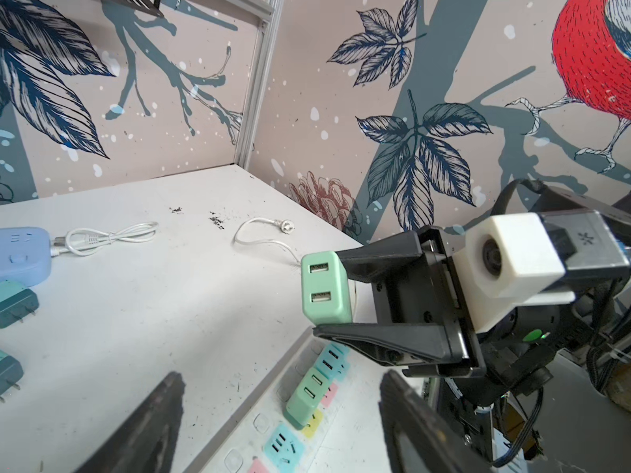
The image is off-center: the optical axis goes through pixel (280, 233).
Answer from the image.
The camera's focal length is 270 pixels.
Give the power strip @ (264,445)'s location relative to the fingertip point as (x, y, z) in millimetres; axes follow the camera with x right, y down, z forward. (-15, 155, 176)
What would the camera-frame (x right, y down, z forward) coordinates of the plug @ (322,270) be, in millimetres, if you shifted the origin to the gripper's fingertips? (29, -27, 80)
